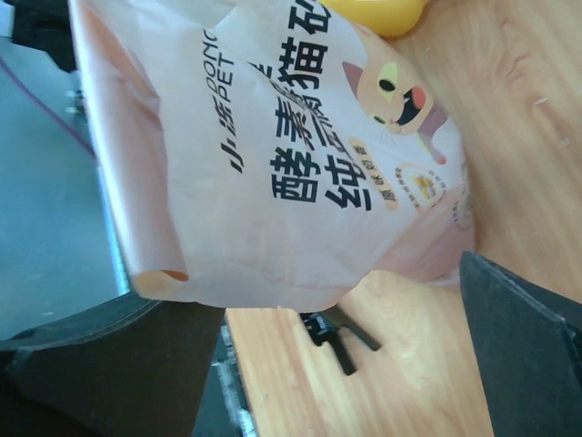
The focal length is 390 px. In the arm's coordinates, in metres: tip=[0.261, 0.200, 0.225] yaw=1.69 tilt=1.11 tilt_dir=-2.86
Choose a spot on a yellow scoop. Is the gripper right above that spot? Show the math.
Yellow scoop: at (389, 17)
Where the gripper would land: (362, 271)
Offset right in the image ≈ -0.008 m (measured in the arm's xy plane; from this camera angle, the point appears right of the landing spot)
Offset up in the image ≈ 0.243 m
Image right, in the arm's axes = (cos(yaw), sin(yaw)) = (cos(1.69), sin(1.69)) = (-0.119, 0.993)
Image up, in the arm's axes = (-sin(yaw), cos(yaw)) = (-0.993, -0.119)
Move = offset right × image right + offset up × image up = -0.008 × (-0.119, 0.993) + 0.243 × (-0.993, -0.119) = (-0.240, -0.037) m
New position = tip + move = (0.261, 0.200) + (-0.240, -0.037) = (0.021, 0.163) m
Distance to move = √((-0.240)² + (-0.037)²) = 0.243 m
Lined up (within 0.02 m)? 0.243 ≥ 0.02, so no
